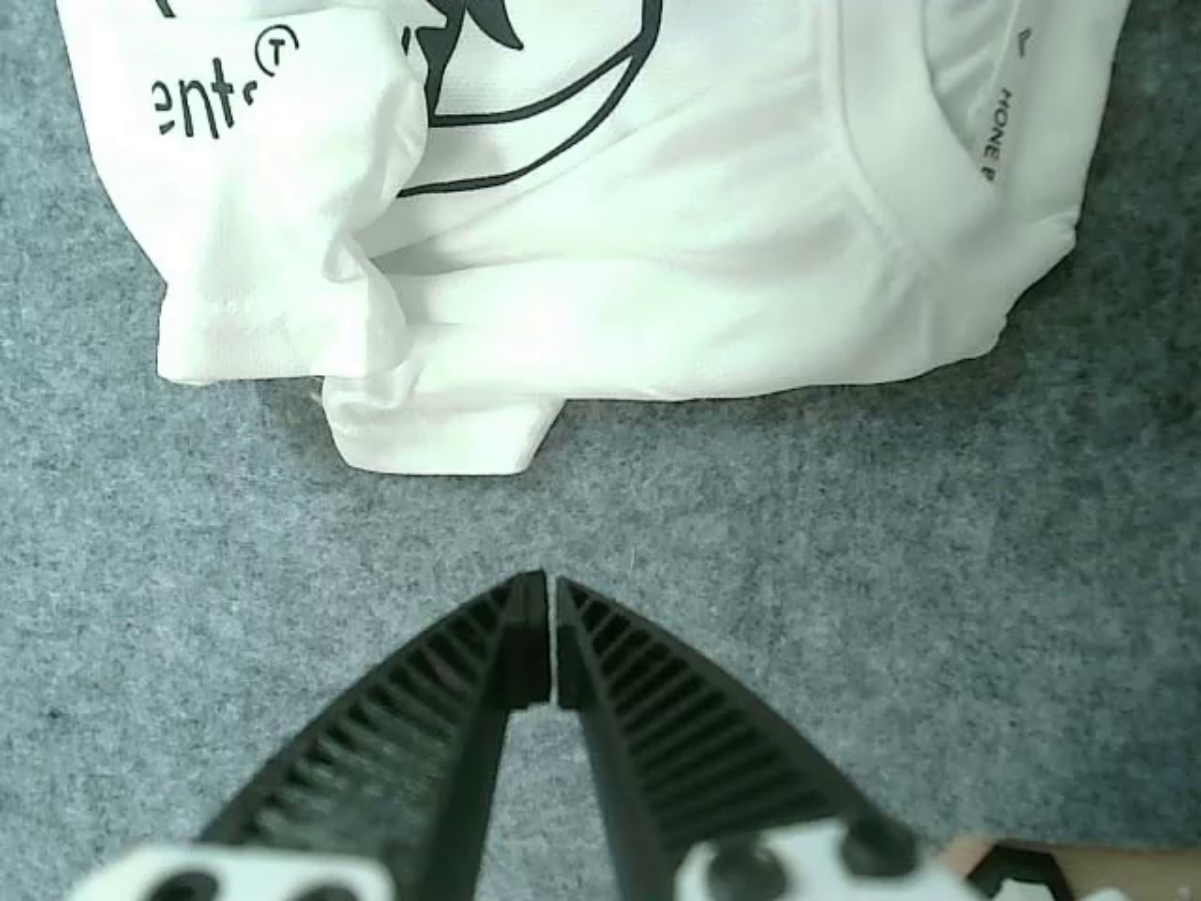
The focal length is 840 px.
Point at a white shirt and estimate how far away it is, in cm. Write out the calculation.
Position in the image: (620, 209)
Edge pixels: (134, 237), (1076, 237)
Size in pixels = 1076 - 134 = 942 px
Actual size ≈ 23.3 cm
Distance from the camera = focal length · actual size / size in pixels = 840 · 23.3 / 942 = 20.8 cm
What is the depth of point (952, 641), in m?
0.204
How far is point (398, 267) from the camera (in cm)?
21.0
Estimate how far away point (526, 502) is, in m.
0.224
